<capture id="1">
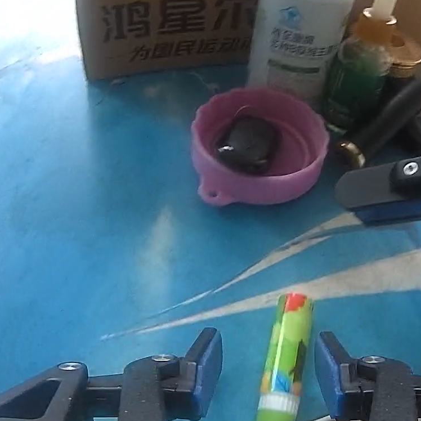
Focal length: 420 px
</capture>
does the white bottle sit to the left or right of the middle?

Right.

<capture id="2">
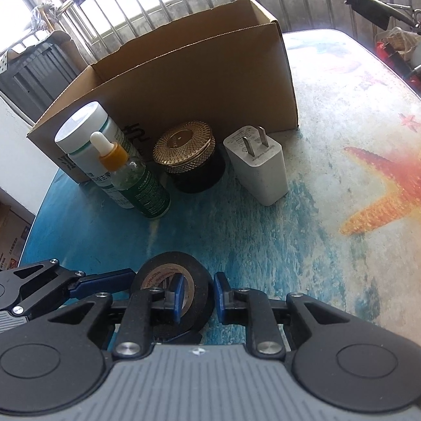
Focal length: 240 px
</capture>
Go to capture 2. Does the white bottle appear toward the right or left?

Left.

